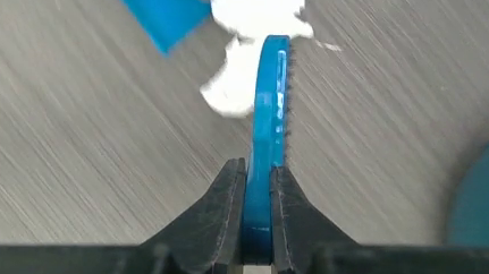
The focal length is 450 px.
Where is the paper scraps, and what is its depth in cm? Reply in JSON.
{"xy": [230, 85], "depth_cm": 35.5}
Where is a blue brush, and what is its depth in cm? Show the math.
Pixel: (269, 116)
Opposite edges: (250, 148), (284, 151)
Size in the image = √((284 − 250)² + (151 − 148)²) = 34 px
Actual size ≈ 1.2 cm
Distance = focal length × actual size / size in the image = 450 × 1.2 / 34 = 15.9 cm
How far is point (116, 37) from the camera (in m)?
0.344
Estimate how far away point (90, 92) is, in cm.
33.3
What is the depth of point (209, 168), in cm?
34.2
